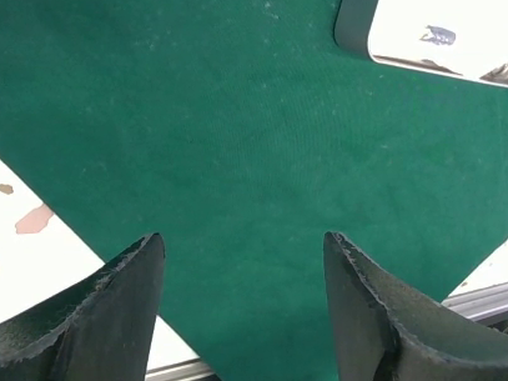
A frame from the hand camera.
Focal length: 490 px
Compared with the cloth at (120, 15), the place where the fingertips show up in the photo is lower.
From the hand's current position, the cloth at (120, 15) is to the left.
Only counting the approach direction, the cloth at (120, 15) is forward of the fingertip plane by 4.2 inches.
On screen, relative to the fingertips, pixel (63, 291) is lower.
